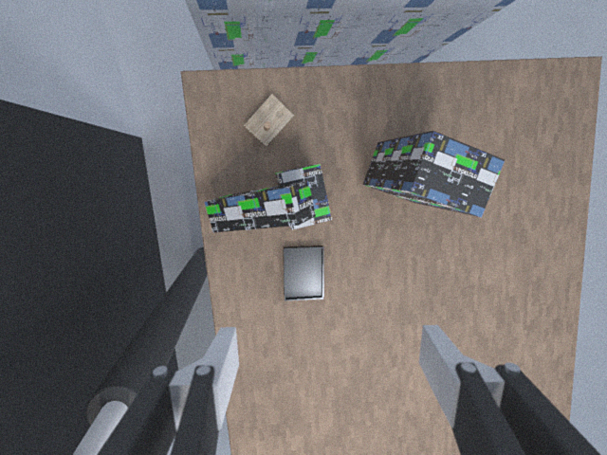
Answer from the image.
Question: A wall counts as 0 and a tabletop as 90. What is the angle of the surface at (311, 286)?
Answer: 90°

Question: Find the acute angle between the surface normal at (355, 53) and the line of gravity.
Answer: 90°

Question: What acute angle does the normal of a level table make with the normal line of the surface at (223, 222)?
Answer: 42°

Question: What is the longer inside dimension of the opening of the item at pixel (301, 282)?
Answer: 3 inches

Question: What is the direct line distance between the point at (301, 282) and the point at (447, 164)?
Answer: 12 inches

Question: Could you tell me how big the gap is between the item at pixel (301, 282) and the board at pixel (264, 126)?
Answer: 6 inches

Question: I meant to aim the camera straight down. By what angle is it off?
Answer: 13°

